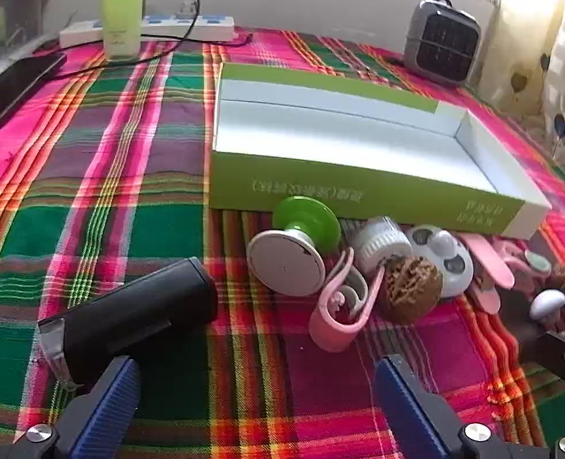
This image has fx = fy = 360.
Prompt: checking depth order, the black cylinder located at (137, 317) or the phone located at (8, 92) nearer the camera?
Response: black cylinder

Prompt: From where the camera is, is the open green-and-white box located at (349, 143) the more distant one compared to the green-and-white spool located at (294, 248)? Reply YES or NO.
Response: YES.

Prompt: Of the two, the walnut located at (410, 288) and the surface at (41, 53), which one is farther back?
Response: surface at (41, 53)

